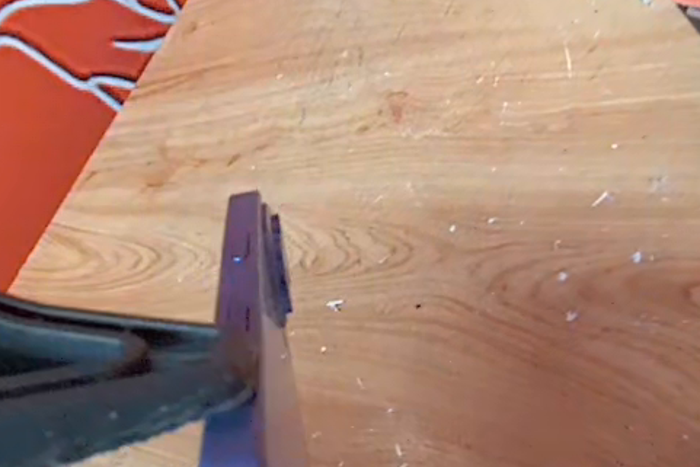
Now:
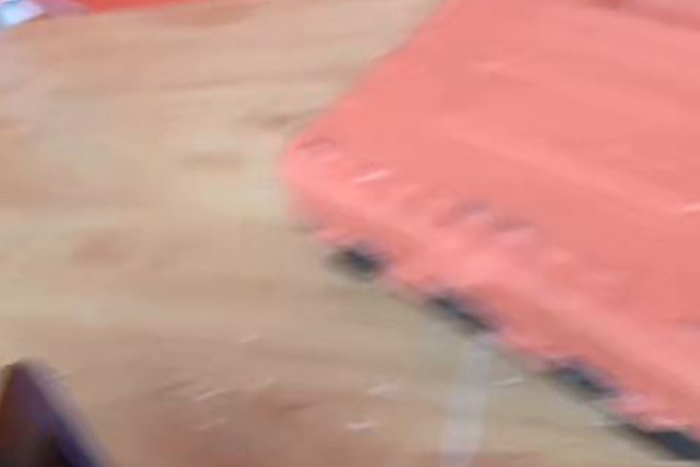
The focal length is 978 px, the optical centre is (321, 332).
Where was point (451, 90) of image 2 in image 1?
out of view
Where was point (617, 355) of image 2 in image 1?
out of view
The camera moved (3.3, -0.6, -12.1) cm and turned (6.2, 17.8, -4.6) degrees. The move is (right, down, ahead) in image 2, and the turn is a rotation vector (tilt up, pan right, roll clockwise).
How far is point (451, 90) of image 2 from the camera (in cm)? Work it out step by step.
Match in image 1: out of view, so can't triangulate
Depth ≈ 45.6 cm
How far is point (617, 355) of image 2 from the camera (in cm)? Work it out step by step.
Match in image 1: out of view, so can't triangulate
Depth ≈ 33.9 cm
